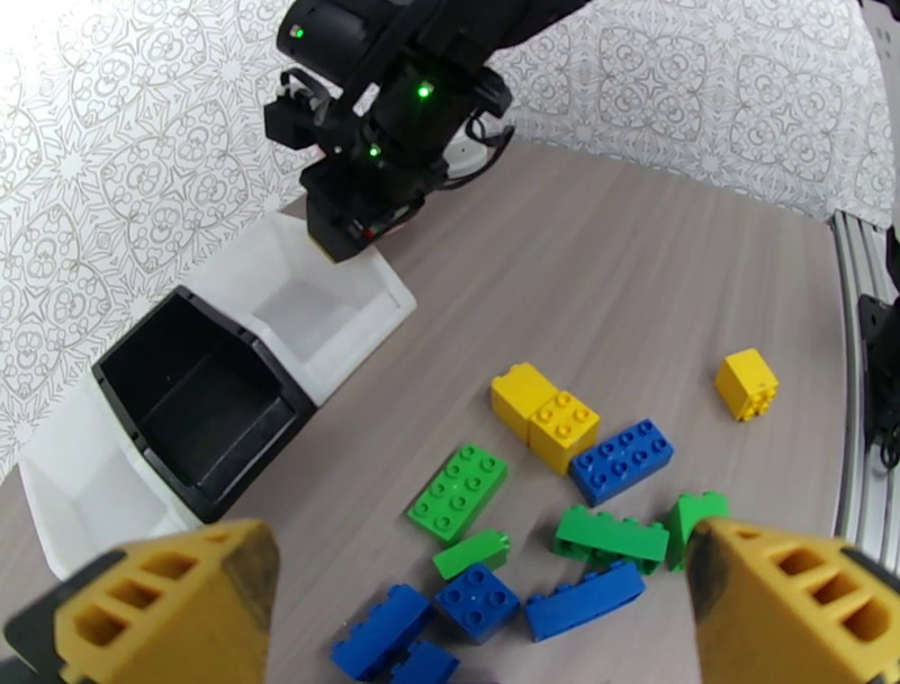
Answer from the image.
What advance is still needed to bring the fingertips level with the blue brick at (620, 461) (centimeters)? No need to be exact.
Roughly 15 centimeters.
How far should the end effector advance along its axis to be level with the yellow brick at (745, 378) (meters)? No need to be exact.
0.19 meters along the approach axis.
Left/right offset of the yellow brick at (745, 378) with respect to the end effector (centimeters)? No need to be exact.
19 centimeters right or so.
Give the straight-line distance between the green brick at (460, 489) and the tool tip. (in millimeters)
My estimate: 193 millimeters.
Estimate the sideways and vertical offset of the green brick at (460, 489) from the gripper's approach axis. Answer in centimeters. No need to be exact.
Shift 1 centimeter left and 13 centimeters down.
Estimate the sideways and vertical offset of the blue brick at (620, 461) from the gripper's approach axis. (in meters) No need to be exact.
It's 0.09 meters right and 0.12 meters down.
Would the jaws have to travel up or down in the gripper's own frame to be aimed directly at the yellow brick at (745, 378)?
It's down.
